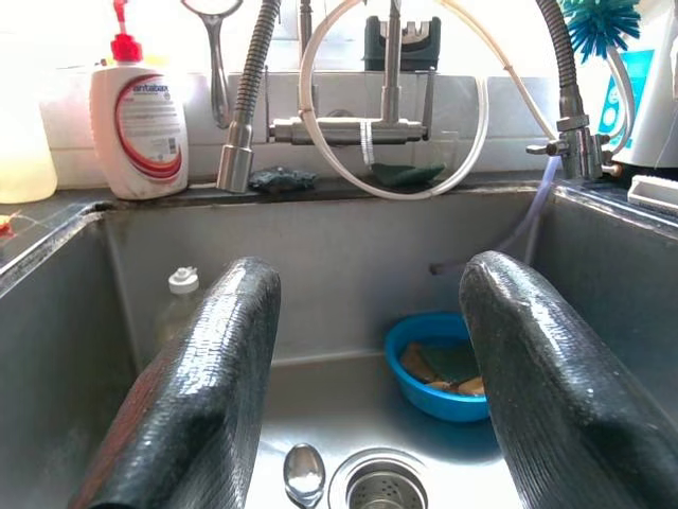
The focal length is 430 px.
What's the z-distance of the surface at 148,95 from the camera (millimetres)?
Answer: 419mm.
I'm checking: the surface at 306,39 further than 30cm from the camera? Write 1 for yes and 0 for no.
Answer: 1
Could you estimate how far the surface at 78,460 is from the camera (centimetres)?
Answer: 34.4cm.
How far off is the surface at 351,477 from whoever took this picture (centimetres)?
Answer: 40.2cm.
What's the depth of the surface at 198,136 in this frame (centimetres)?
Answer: 49.0cm.
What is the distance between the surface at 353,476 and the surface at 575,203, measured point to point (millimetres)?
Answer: 381mm.
